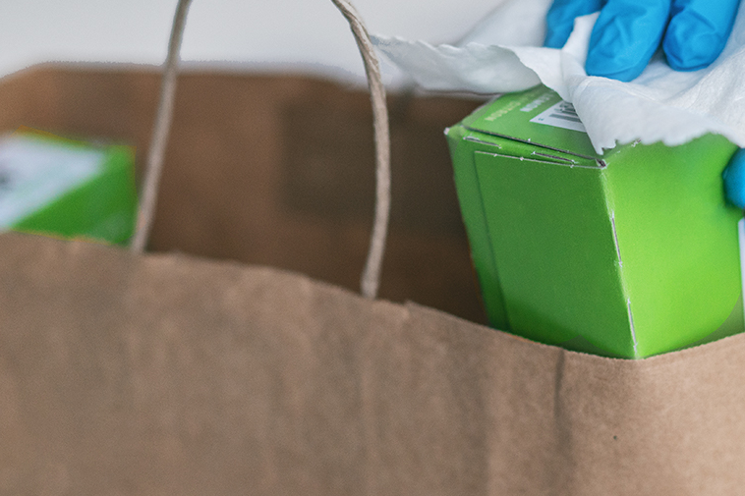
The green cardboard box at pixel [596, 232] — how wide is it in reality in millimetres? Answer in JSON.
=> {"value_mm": 78}
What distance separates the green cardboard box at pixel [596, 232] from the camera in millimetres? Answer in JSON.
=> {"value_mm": 372}
